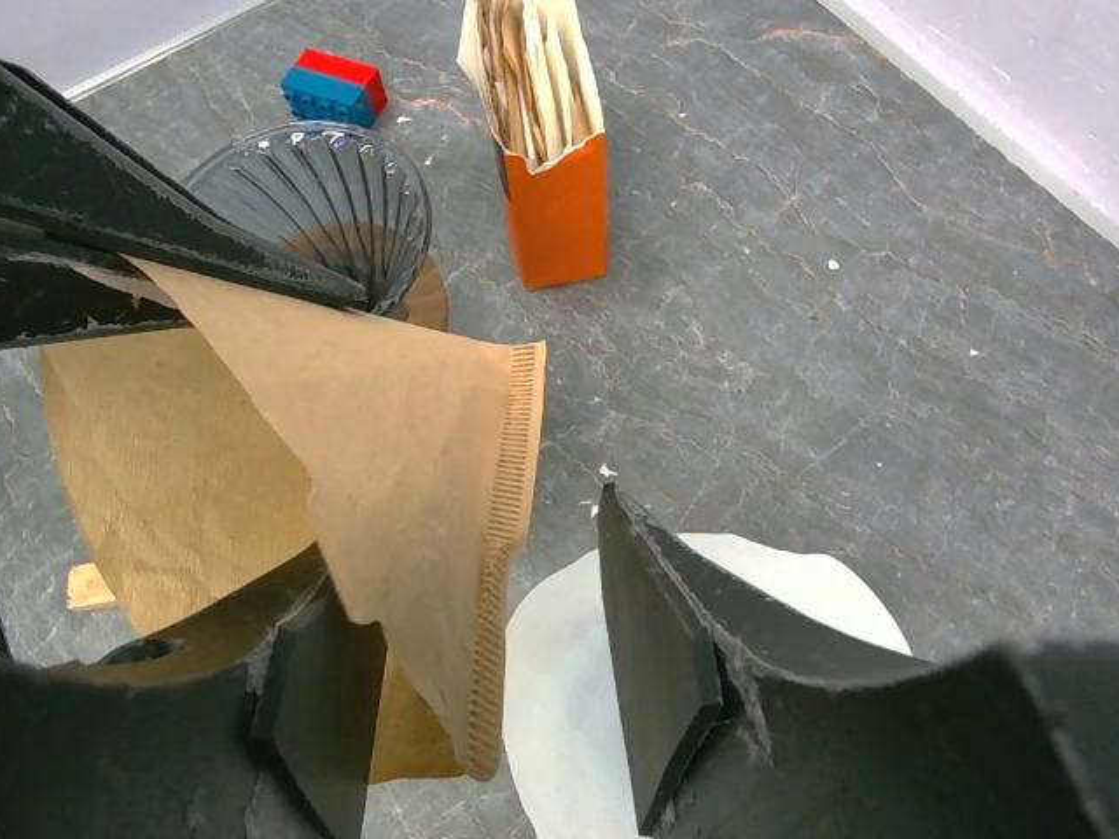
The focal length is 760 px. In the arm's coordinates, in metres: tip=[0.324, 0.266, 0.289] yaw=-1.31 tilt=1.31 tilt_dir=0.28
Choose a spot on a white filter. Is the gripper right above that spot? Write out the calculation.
White filter: at (563, 700)
Spot straight below the gripper: (497, 506)
Gap right in the picture ≈ 0.011 m
Gap up in the picture ≈ -0.032 m
Picture right, in the arm's axes = (cos(yaw), sin(yaw)) = (cos(-1.31), sin(-1.31)) = (0.258, -0.966)
Picture up, in the arm's axes = (-sin(yaw), cos(yaw)) = (0.966, 0.258)
Move = gap right · picture right + gap up · picture up = 0.011 · (0.258, -0.966) + (-0.032) · (0.966, 0.258) = (-0.028, -0.019) m
Target = tip + move = (0.324, 0.266) + (-0.028, -0.019) = (0.296, 0.247) m
Distance to move = √((-0.028)² + (-0.019)²) = 0.034 m
Lined up (within 0.02 m)? 0.034 ≥ 0.02, so no
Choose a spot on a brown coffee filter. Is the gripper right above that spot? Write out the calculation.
Brown coffee filter: at (362, 420)
Spot straight below the gripper: (497, 506)
Gap right in the picture ≈ -0.019 m
Gap up in the picture ≈ 0.004 m
Picture right, in the arm's axes = (cos(yaw), sin(yaw)) = (cos(-1.31), sin(-1.31)) = (0.258, -0.966)
Picture up, in the arm's axes = (-sin(yaw), cos(yaw)) = (0.966, 0.258)
Move = gap right · picture right + gap up · picture up = -0.019 · (0.258, -0.966) + 0.004 · (0.966, 0.258) = (-0.001, 0.019) m
Target = tip + move = (0.324, 0.266) + (-0.001, 0.019) = (0.323, 0.285) m
Distance to move = √((-0.001)² + 0.019²) = 0.019 m
Lined up (within 0.02 m)? 0.019 < 0.02, so yes
